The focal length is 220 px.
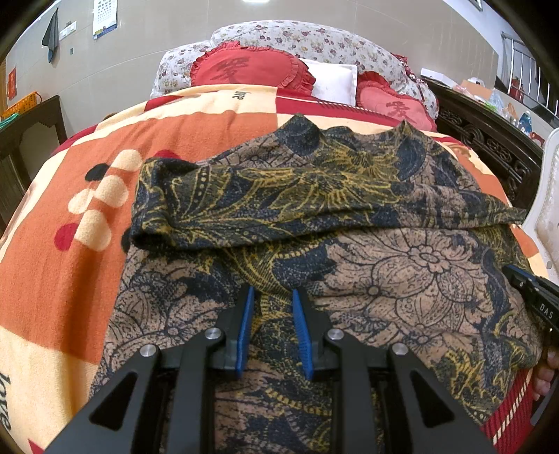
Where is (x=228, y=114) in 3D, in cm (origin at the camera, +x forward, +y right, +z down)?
(21.7, -5.1, -14.3)

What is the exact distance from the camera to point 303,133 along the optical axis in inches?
6.93

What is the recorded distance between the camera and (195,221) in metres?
0.12

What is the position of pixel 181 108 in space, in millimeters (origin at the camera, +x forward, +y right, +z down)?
(232, -121, -174)

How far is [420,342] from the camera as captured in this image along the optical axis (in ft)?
0.29

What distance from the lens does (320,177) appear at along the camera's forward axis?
0.14 meters

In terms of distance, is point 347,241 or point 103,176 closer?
point 347,241

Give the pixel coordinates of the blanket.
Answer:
[70,279]

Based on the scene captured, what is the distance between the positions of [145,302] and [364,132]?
25.6cm

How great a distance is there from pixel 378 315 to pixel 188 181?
138 mm

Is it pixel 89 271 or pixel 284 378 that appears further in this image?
pixel 89 271

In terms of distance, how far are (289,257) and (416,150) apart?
19.9 centimetres

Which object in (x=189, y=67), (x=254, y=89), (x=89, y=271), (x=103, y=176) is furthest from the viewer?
(x=189, y=67)

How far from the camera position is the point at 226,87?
352 mm

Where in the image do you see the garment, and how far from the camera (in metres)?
(349, 223), 0.136 metres

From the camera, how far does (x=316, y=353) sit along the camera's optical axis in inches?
2.75

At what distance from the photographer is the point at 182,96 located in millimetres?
322

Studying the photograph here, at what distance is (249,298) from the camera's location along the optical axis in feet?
0.33

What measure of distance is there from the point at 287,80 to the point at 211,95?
1.195 feet
